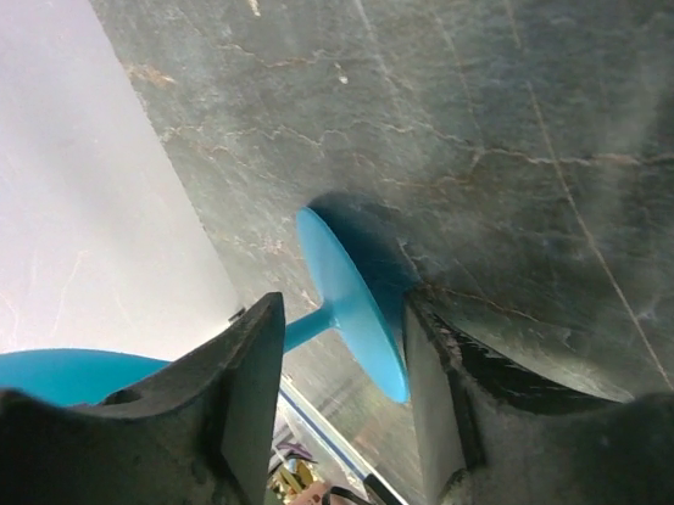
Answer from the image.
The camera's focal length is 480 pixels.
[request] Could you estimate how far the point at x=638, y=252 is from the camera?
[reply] 7.4 centimeters.
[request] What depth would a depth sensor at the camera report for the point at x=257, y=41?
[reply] 12.6 centimeters.
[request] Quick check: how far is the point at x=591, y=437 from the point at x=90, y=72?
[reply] 35.3 centimeters.
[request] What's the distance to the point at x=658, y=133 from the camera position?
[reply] 6.0 centimeters.
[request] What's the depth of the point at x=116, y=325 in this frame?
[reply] 42.5 centimeters.
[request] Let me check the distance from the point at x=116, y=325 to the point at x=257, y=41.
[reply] 36.6 centimeters.
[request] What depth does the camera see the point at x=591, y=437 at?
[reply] 4.3 centimeters.
